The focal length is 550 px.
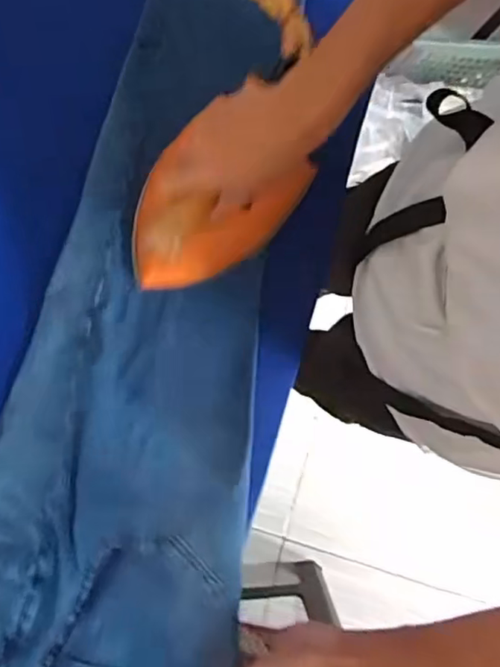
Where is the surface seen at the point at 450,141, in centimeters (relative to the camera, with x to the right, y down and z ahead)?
(15.8, -15.8, 46.1)

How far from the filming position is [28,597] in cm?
50.0

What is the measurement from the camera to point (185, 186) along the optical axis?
1.374 ft

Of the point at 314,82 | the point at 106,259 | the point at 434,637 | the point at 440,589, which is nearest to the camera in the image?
the point at 314,82

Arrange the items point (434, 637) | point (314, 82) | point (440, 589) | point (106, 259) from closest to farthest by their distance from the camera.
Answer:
point (314, 82), point (434, 637), point (106, 259), point (440, 589)

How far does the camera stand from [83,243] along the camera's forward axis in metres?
0.506

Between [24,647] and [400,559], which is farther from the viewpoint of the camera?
[400,559]

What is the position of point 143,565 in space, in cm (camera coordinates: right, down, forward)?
(-10.3, 21.2, 52.2)

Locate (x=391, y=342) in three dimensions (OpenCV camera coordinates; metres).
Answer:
(0.112, 0.004, 0.480)

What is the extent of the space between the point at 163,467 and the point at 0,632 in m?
0.203

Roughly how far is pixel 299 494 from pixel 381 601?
27.7cm

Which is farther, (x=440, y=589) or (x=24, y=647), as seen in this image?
(x=440, y=589)

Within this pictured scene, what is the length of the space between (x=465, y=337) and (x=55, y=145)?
533 millimetres

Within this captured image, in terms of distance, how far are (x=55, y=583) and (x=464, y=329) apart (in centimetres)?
41.0

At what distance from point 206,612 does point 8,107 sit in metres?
0.607

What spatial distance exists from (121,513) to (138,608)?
0.083 meters

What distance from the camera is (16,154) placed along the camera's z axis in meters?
0.640

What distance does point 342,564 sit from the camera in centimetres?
136.3

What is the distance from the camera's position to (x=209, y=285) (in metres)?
0.546

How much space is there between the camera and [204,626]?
0.522 meters

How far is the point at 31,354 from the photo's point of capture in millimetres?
513

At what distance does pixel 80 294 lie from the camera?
1.678 feet

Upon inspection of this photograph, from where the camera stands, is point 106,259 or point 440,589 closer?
point 106,259
